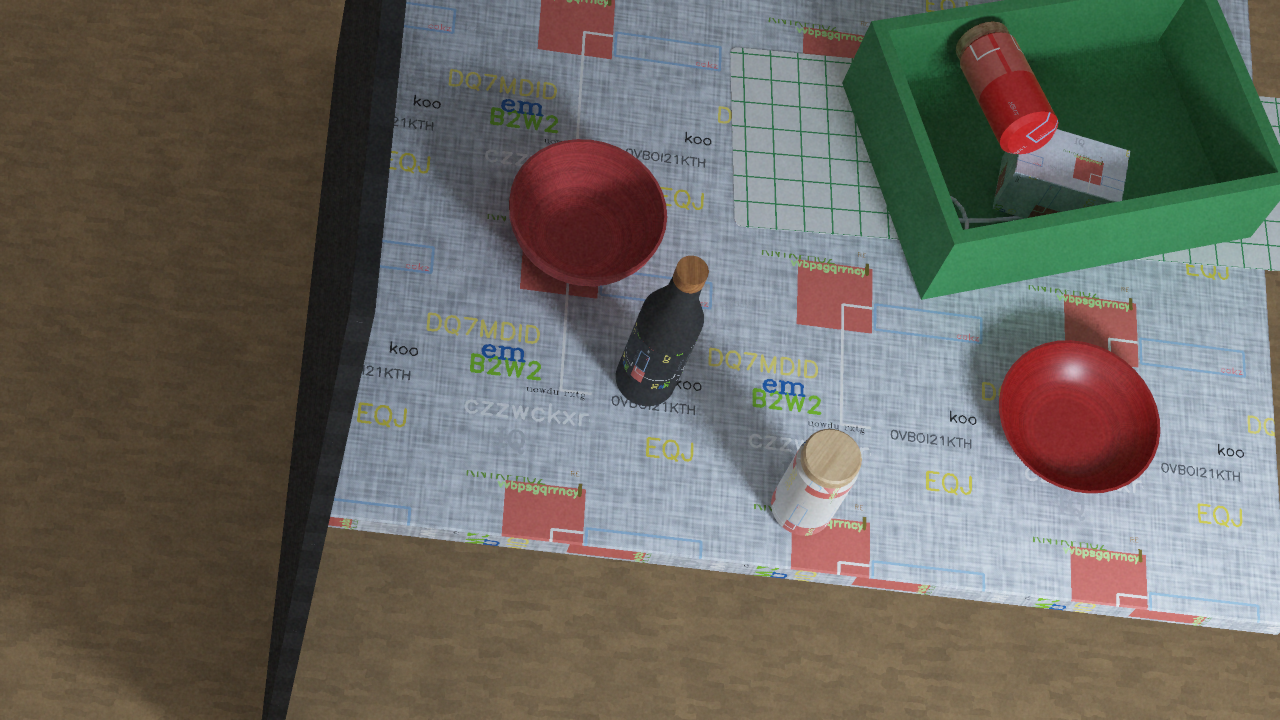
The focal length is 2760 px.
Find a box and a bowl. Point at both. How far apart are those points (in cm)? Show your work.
Box: at (1061, 177), depth ≈ 279.4 cm
Bowl: at (587, 212), depth ≈ 277.0 cm
Difference in the image plane ≈ 48.0 cm
Depth difference = 279.4 - 277.0 = 2.4 cm
Distance = √(difference in the image plane² + depth difference²) = √(48.0² + 2.4²) = 48.1 cm
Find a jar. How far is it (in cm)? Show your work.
Pixel: (1006, 88)
Edge pixels: (974, 26), (1037, 149)
Span in the image = √((1037 - 974)² + (149 - 26)²) = 138 px
Physical span ≈ 14.5 cm
Depth = focal length × physical span / span in the image = 2760 × 14.5 / 138 = 290.0 cm
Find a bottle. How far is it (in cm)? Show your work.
Pixel: (663, 336)
Edge pixels: (637, 317), (695, 342)
Span in the image = √((695 - 637)² + (342 - 317)²) = 63 px
Physical span ≈ 5.9 cm
Depth = focal length × physical span / span in the image = 2760 × 5.9 / 63 = 258.5 cm
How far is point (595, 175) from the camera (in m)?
2.767
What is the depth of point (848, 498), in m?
2.690
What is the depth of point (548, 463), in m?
2.647
